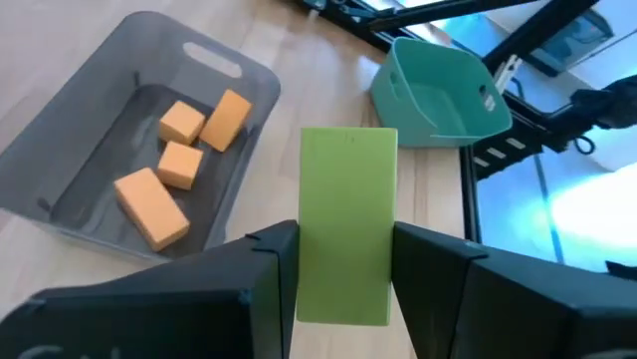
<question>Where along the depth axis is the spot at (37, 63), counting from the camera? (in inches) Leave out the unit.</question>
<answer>12.0</answer>
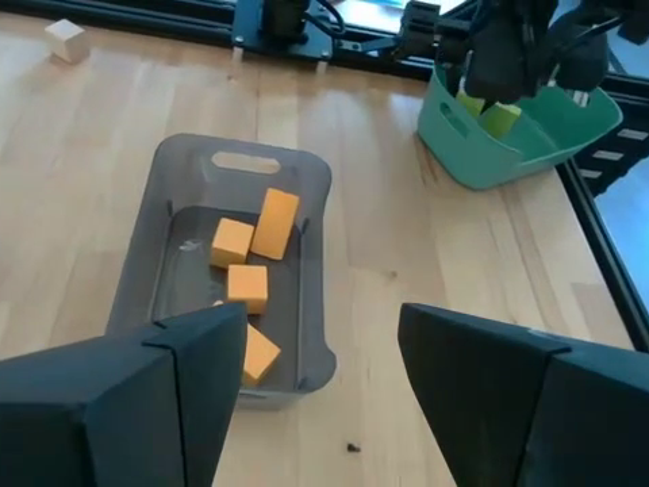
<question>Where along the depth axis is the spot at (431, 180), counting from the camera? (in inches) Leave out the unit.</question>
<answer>20.4</answer>
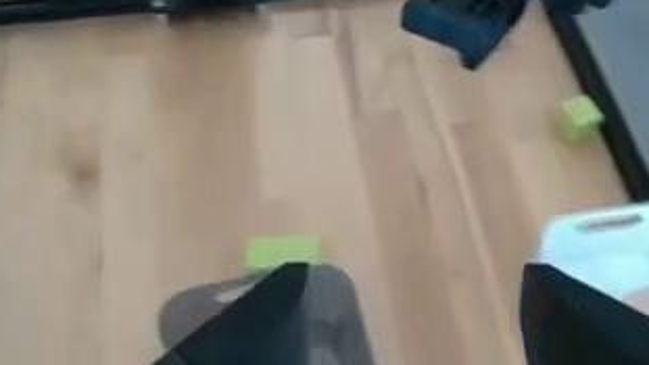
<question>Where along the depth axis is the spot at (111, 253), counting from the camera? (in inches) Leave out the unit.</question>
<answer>23.1</answer>
